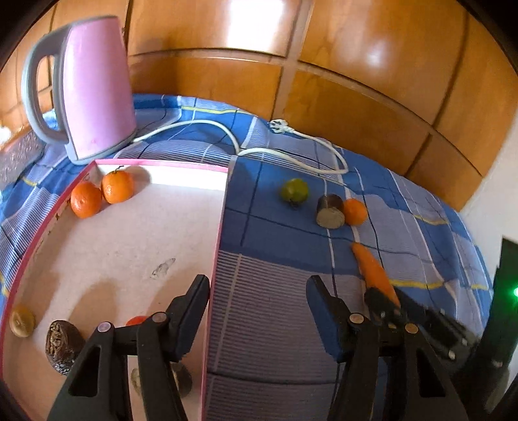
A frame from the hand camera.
Report x, y, z in cm for the pink kettle, relative to the camera, with axes x right, y down, z forward.

(-22.6, -16.2, 19.6)

